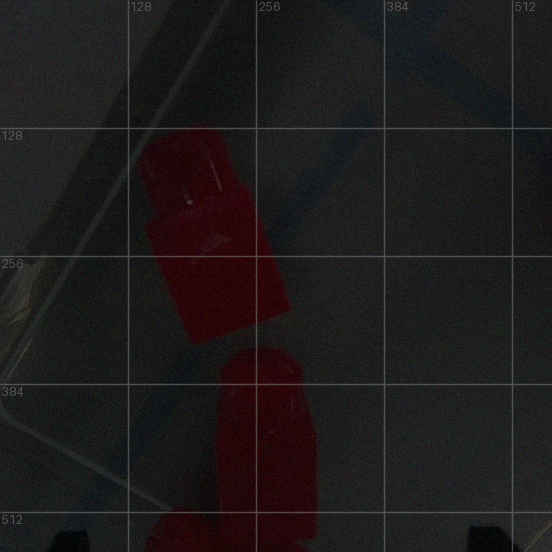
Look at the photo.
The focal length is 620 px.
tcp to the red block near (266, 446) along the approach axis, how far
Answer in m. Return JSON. {"estimate_m": 0.033}
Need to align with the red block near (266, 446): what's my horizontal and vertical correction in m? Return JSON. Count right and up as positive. {"right_m": 0.000, "up_m": 0.015}
